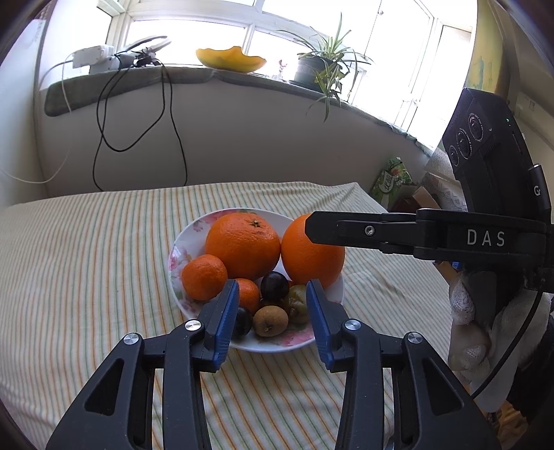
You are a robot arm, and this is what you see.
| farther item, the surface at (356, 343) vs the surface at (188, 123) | The surface at (188, 123). |
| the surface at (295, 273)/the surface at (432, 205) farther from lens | The surface at (432, 205). |
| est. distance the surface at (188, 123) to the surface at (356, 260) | 0.44 metres. |
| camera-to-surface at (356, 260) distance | 0.29 metres. |
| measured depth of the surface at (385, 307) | 0.23 metres. |
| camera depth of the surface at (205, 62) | 0.37 metres. |
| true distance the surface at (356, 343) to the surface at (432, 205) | 0.84 metres. |
